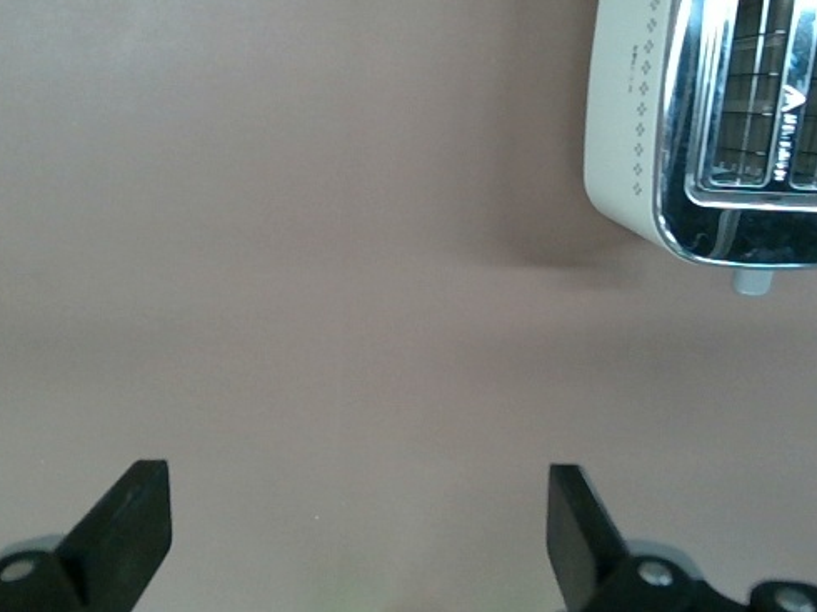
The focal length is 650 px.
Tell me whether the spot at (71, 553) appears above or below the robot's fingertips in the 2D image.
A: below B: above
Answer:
A
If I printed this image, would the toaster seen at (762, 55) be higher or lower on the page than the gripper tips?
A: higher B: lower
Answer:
A
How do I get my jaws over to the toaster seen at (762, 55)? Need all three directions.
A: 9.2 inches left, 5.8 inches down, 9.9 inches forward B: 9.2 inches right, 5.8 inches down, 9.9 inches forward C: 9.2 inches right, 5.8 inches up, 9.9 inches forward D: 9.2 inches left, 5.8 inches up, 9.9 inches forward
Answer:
C
